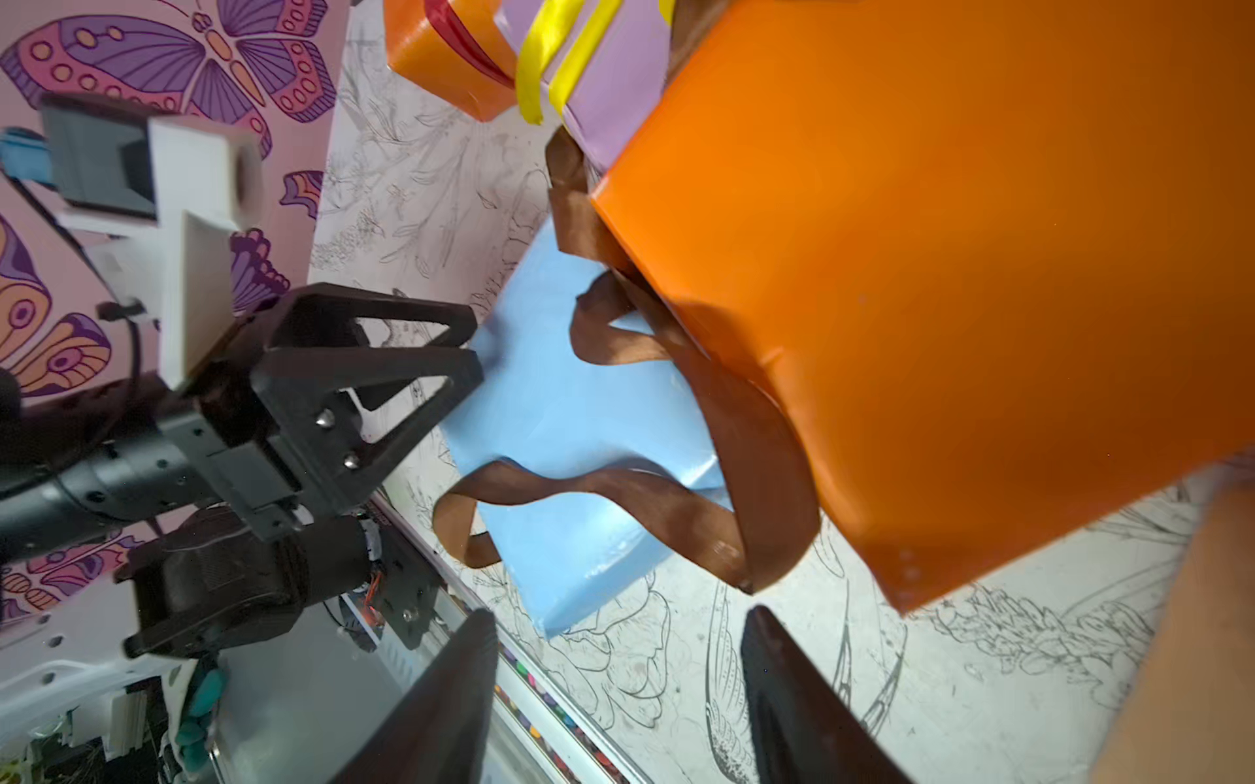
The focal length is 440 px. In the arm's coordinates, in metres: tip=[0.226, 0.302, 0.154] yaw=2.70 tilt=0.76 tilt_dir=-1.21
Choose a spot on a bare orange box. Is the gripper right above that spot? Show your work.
Bare orange box: pixel (925, 202)
Where the gripper would land: (694, 577)
Offset right in the image ≈ 0.056 m
Offset up in the image ≈ 0.088 m
Image right, in the arm's axes = (cos(yaw), sin(yaw)) = (cos(2.70), sin(2.70)) = (-0.904, 0.427)
Image up, in the arm's axes = (-sin(yaw), cos(yaw)) = (-0.427, -0.904)
Move = offset right × image right + offset up × image up = 0.056 × (-0.904, 0.427) + 0.088 × (-0.427, -0.904) = (-0.088, -0.056) m
Target = tip + move = (0.226, 0.302) + (-0.088, -0.056) = (0.138, 0.246) m
Length of the move = √((-0.088)² + (-0.056)²) = 0.104 m
Lined up (within 0.02 m)? 0.104 ≥ 0.02, so no
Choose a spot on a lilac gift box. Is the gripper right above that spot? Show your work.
Lilac gift box: pixel (612, 102)
Where the gripper would land: (694, 577)
Offset right in the image ≈ -0.047 m
Offset up in the image ≈ 0.161 m
Image right, in the arm's axes = (cos(yaw), sin(yaw)) = (cos(2.70), sin(2.70)) = (-0.904, 0.427)
Image up, in the arm's axes = (-sin(yaw), cos(yaw)) = (-0.427, -0.904)
Move = offset right × image right + offset up × image up = -0.047 × (-0.904, 0.427) + 0.161 × (-0.427, -0.904) = (-0.026, -0.166) m
Target = tip + move = (0.226, 0.302) + (-0.026, -0.166) = (0.200, 0.136) m
Length of the move = √((-0.026)² + (-0.166)²) = 0.168 m
Lined up (within 0.02 m)? 0.168 ≥ 0.02, so no
